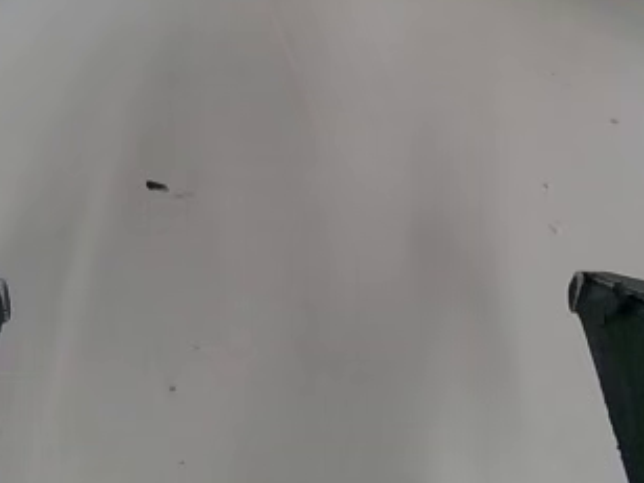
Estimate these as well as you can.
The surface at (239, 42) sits 21.4 centimetres from the camera.
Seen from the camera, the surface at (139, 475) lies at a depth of 14.9 centimetres.
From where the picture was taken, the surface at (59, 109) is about 19.5 centimetres away.
